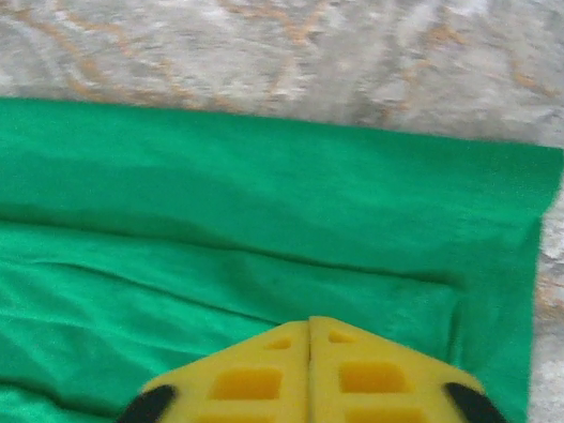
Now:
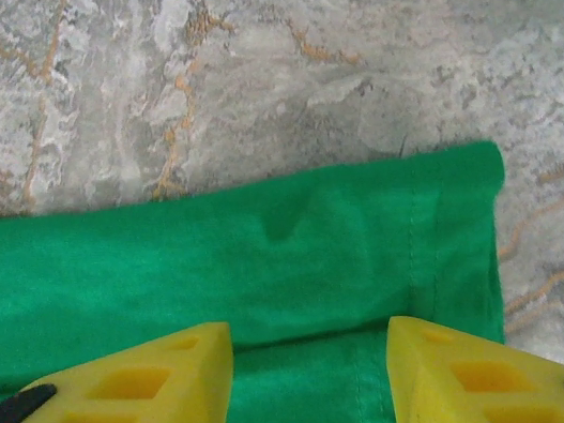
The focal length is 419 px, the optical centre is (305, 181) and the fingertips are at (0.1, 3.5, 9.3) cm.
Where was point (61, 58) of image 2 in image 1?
[316, 29]
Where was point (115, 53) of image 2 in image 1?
[361, 37]
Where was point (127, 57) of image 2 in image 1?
[370, 43]
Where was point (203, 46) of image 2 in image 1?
[434, 51]
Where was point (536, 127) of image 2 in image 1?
out of view
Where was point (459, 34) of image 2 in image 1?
out of view
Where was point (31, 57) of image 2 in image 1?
[291, 22]
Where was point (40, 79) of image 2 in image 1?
[292, 41]
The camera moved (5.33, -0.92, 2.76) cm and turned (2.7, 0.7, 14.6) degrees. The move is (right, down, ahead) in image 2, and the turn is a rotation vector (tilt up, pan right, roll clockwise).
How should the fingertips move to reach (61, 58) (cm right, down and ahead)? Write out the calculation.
Match in image 1: (316, 29)
Lens distortion: small
Corrected for the turn = (316, 29) rotated by (-2.7, -0.7, -14.6) degrees = (275, 53)
Shift in x = 275 - 61 = 214 px
Pixels from centre = 275 - 305 = -30 px
Depth = (focal length * move right - pixels from centre * move ahead) / shift = (419 * 5.33 - (-30) * 2.76) / 214 = (2233.27 - (-82.8)) / 214 = 2316.07 / 214 = 10.8 cm
Right of the camera = (x - centre x) * depth / focal length = (61 - 305) * 10.8 / 419 = -6.3 cm
Down from the camera = (y - centre y) * depth / focal length = (58 - 181) * 10.8 / 419 = -3.2 cm
Offset = (right, down, depth) - fingertips = (-6.3, -3.2, 10.8) - (0.1, 3.5, 9.3) = (-6.4, -6.7, 1.5) cm
If I closed now, would that point be between the fingertips? no
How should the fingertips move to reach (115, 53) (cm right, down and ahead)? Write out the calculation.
Match in image 1: (361, 37)
Lens distortion: small
Corrected for the turn = (361, 37) rotated by (-2.7, -0.7, -14.6) degrees = (320, 50)
Shift in x = 320 - 115 = 205 px
Pixels from centre = 320 - 305 = 15 px
Depth = (focal length * move right - pixels from centre * move ahead) / shift = (419 * 5.33 - 15 * 2.76) / 205 = (2233.27 - 41.4) / 205 = 2191.87 / 205 = 10.7 cm
Right of the camera = (x - centre x) * depth / focal length = (115 - 305) * 10.7 / 419 = -4.9 cm
Down from the camera = (y - centre y) * depth / focal length = (53 - 181) * 10.7 / 419 = -3.3 cm
Offset = (right, down, depth) - fingertips = (-4.9, -3.3, 10.7) - (0.1, 3.5, 9.3) = (-5.0, -6.8, 1.4) cm
If I closed now, would that point be between the fingertips? no
